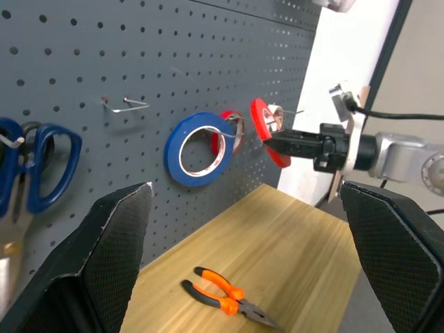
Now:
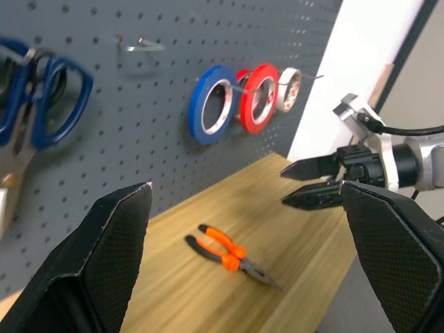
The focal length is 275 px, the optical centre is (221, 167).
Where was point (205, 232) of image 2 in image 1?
[200, 274]
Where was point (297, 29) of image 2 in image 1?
[275, 68]
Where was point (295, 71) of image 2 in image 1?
[276, 107]
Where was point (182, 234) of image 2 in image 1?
[177, 279]
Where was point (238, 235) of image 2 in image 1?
[235, 275]
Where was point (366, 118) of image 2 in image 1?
moved
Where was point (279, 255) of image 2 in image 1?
[278, 292]
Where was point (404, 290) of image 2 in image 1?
on the gripper
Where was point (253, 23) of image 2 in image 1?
[232, 69]
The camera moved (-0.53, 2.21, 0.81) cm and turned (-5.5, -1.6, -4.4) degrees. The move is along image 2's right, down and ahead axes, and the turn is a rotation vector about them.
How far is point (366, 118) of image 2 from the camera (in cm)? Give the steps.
Match in image 1: it moved, so can't triangulate
Depth ~ 30.2 cm
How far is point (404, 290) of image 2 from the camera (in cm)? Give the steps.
Match in image 1: it moves with the camera, so can't triangulate
Depth ~ 6.8 cm
